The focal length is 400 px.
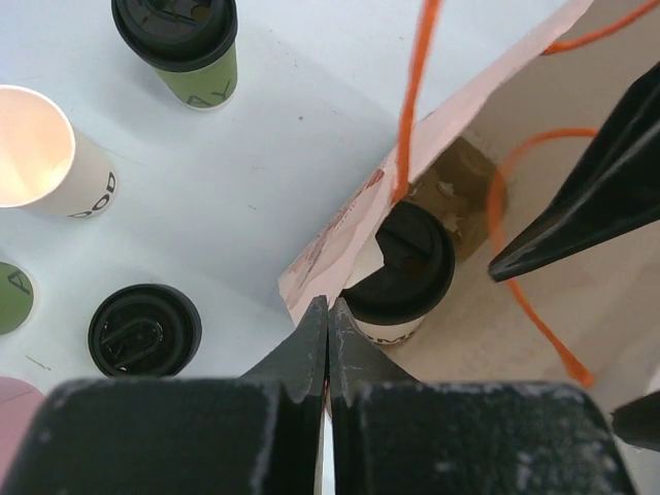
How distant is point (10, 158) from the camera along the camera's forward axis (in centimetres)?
31.7

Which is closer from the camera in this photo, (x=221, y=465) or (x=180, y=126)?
(x=221, y=465)

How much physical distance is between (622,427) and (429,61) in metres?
0.402

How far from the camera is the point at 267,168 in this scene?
1.330 ft

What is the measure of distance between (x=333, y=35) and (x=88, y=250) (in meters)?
0.330

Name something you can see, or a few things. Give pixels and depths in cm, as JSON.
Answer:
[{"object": "green cup", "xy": [191, 46], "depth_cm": 29.0}, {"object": "open white cup", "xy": [41, 155], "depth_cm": 34.0}, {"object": "lidded white cup", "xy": [404, 270], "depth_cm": 24.9}, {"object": "loose black lid", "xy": [144, 330], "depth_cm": 34.2}]

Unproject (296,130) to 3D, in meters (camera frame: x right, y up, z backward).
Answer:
(-0.038, 0.123, -0.413)

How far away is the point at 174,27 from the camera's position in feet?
0.941

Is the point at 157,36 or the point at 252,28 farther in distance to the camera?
the point at 252,28

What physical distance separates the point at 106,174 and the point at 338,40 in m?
0.269

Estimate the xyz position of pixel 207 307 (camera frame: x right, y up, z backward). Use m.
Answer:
(-0.121, -0.055, -0.386)

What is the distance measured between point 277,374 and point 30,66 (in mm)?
468

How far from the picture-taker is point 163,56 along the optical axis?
0.961 ft

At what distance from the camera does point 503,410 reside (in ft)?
0.106

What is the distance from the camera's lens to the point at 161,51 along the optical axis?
0.950 feet

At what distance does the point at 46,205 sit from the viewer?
0.992 ft

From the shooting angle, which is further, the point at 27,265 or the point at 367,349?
the point at 27,265

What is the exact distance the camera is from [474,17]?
44.7 cm
